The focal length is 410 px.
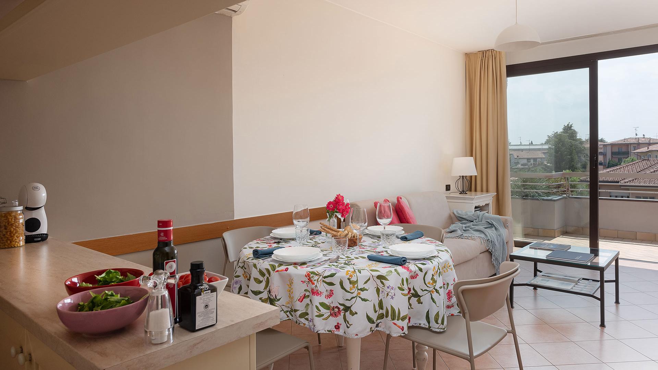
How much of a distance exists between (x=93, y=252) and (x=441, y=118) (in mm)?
4761

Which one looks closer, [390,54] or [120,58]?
[120,58]

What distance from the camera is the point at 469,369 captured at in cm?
253

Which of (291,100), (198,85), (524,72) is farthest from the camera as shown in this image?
(524,72)

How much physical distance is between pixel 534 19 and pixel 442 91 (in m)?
1.39

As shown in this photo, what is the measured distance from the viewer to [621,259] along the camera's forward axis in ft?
17.2

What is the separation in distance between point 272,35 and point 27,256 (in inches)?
94.7

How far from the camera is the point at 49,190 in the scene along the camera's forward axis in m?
2.20

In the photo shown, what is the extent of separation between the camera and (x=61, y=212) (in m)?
2.24

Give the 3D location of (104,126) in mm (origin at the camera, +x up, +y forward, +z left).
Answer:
(340, 2398, 1313)

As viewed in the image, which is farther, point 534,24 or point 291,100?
point 534,24

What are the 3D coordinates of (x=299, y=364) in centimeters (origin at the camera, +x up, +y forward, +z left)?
(-115, 263, 19)

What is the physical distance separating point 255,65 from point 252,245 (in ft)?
5.04

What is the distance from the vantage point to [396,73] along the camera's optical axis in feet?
15.5

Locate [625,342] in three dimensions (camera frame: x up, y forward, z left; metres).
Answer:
(-1.11, 2.88, -2.08)

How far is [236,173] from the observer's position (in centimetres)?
314

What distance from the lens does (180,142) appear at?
2.78 meters

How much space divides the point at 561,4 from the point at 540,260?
8.49 feet

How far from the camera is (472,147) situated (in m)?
6.06

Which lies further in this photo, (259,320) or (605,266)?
(605,266)

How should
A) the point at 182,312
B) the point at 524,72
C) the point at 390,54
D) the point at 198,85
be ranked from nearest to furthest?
the point at 182,312 → the point at 198,85 → the point at 390,54 → the point at 524,72

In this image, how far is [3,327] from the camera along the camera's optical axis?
1283 mm

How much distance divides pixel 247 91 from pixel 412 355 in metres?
2.22
